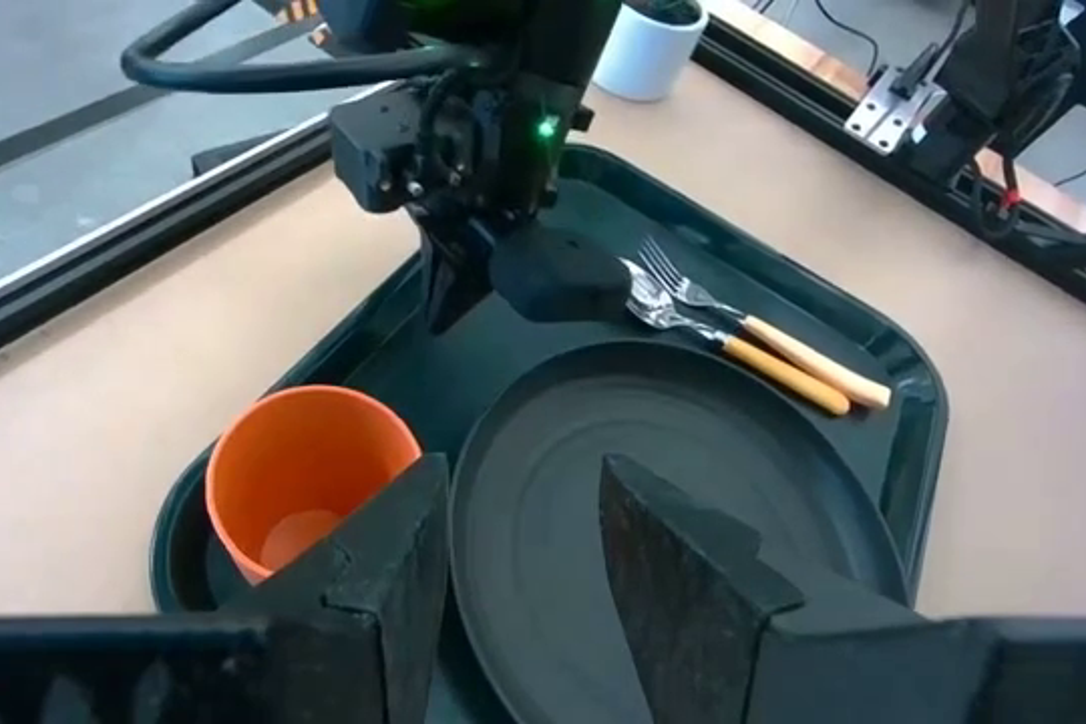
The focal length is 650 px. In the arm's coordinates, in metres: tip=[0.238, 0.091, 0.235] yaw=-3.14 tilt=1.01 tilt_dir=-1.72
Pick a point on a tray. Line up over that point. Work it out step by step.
Tray: pixel (441, 391)
Where the gripper would land: (369, 713)
Gap right in the image ≈ 0.027 m
Gap up in the image ≈ 0.177 m
Image right, in the arm's axes = (cos(yaw), sin(yaw)) = (cos(-3.14), sin(-3.14)) = (-1.000, -0.002)
Image up, in the arm's axes = (-sin(yaw), cos(yaw)) = (0.002, -1.000)
Move = gap right × image right + gap up × image up = 0.027 × (-1.000, -0.002) + 0.177 × (0.002, -1.000) = (-0.027, -0.177) m
Goal = tip + move = (0.238, 0.091) + (-0.027, -0.177) = (0.211, -0.086) m
Distance to move = √((-0.027)² + (-0.177)²) = 0.179 m
Already lined up (within 0.02 m)? 0.179 ≥ 0.02, so no
